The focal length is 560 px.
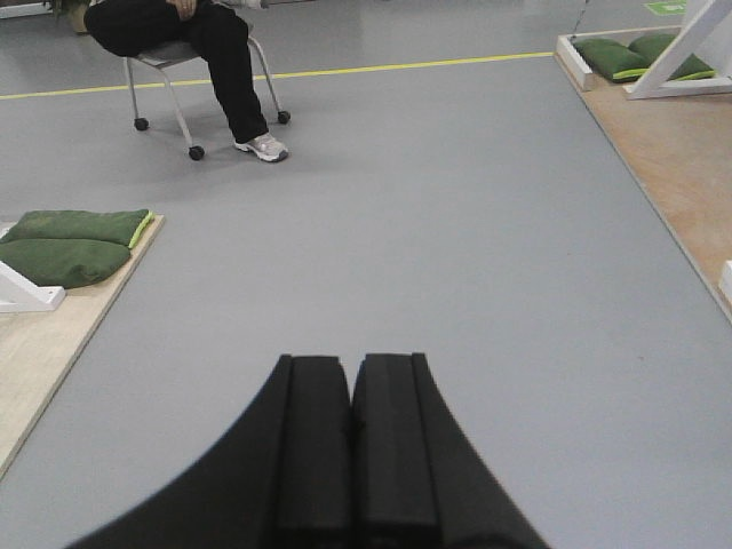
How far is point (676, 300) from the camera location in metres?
1.359

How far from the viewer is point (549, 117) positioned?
7.382 ft

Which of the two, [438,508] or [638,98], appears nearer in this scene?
[438,508]

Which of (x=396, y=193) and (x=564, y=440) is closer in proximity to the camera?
(x=564, y=440)

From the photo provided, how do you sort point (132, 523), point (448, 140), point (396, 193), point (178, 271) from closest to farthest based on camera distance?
point (132, 523) → point (178, 271) → point (396, 193) → point (448, 140)

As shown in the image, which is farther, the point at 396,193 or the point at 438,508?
the point at 396,193

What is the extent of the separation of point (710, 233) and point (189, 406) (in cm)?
139.3

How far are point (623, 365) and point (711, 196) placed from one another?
0.758 metres

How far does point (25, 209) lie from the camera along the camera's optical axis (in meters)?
2.116

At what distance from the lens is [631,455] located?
1.047 meters

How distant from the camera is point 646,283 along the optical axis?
141.5 cm

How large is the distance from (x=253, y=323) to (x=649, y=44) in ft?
7.142

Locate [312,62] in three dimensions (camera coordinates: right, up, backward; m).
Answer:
(-0.220, 1.033, -3.154)

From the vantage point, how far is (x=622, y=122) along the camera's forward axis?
6.884ft

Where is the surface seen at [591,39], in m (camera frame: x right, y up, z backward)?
(1.109, 0.971, -2.656)

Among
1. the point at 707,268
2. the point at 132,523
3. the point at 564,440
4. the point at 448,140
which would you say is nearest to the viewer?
the point at 132,523

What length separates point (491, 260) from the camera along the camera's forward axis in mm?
1558

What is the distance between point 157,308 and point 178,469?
534mm

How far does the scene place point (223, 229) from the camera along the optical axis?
184.8 cm

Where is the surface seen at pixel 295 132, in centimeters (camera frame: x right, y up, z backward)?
(-24.3, 49.7, -241.8)

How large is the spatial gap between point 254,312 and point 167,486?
141.7cm

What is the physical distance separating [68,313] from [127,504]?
2.128 feet

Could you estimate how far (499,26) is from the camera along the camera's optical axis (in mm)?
3277
